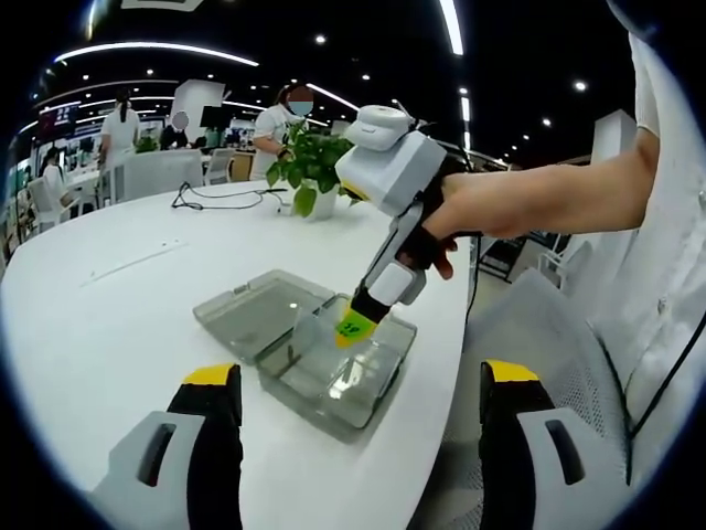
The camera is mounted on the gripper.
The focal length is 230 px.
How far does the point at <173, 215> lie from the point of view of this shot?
It's roughly 0.532 m from the lens.

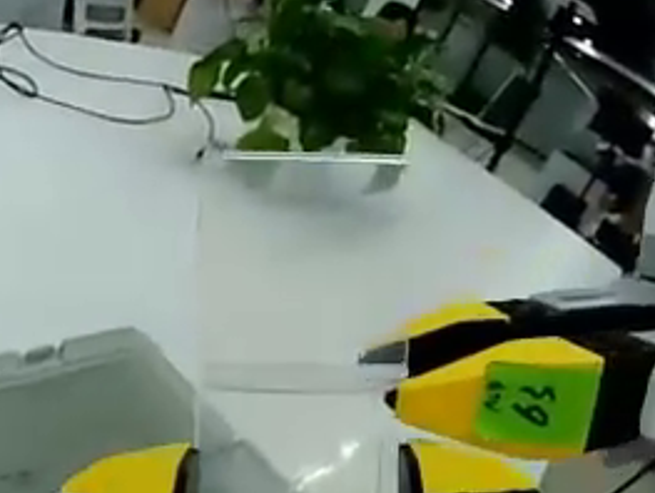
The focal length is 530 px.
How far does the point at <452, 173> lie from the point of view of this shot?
It's roughly 1.469 m from the lens.

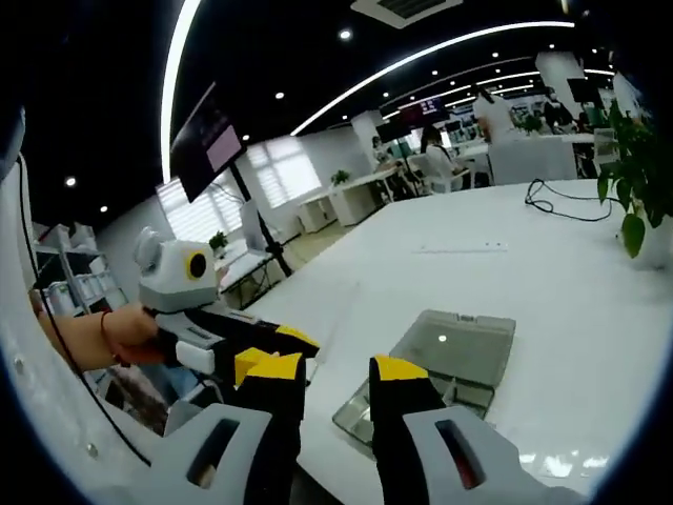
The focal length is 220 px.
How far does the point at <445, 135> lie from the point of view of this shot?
It's roughly 2.230 m from the lens.

